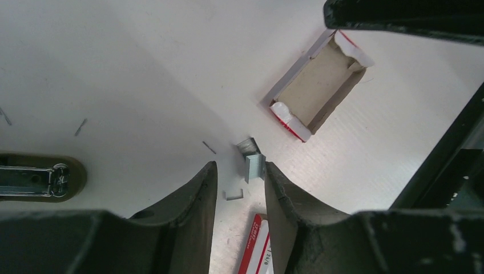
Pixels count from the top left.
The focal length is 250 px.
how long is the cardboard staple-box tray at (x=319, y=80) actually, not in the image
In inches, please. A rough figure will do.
Measured end to end, the cardboard staple-box tray at (x=319, y=80) is approximately 3in.
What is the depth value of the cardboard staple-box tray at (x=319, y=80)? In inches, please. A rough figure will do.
The image puts the cardboard staple-box tray at (x=319, y=80) at a depth of 7in.
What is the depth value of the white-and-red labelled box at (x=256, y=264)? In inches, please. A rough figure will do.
In this image, the depth of the white-and-red labelled box at (x=256, y=264) is roughly 6in.
